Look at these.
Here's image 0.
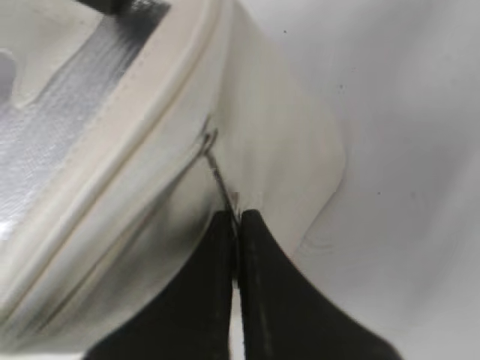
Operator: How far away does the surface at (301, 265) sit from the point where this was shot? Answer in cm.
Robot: 19.6cm.
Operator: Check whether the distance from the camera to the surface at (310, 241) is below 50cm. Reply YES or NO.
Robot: YES.
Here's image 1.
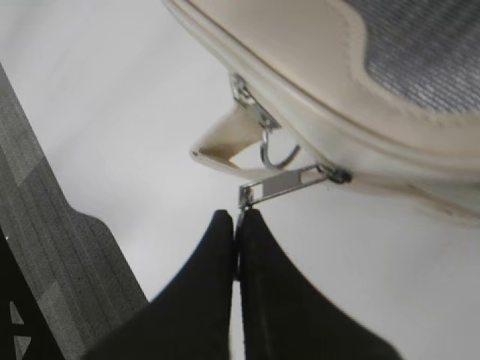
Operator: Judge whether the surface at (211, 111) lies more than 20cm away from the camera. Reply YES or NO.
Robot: YES.
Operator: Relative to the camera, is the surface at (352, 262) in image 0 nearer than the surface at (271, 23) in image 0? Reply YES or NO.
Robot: YES.
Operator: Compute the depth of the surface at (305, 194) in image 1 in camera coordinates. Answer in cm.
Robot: 24.3cm.
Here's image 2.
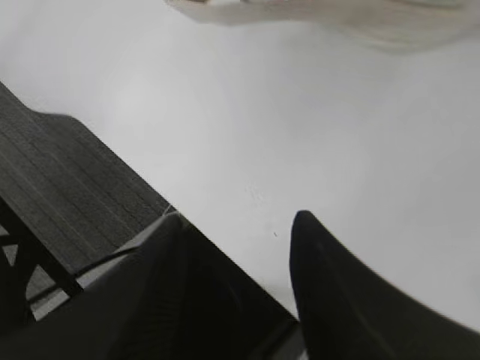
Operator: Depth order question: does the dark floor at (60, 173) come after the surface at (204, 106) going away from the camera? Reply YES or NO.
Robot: YES.
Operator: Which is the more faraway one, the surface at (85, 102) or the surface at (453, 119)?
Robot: The surface at (85, 102).
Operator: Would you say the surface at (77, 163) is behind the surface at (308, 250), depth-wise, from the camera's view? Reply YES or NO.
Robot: YES.
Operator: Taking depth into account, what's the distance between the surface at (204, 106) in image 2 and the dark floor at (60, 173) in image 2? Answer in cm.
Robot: 112.3cm.
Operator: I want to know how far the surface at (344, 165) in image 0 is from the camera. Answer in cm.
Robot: 20.1cm.
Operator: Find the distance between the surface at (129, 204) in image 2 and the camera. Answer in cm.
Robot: 115.4cm.
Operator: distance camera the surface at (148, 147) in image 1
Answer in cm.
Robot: 32.1cm.
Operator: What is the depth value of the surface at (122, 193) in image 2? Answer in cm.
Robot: 116.4cm.
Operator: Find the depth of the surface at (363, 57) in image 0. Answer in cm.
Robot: 21.5cm.
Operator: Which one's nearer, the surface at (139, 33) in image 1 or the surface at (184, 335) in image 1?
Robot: The surface at (184, 335) in image 1.
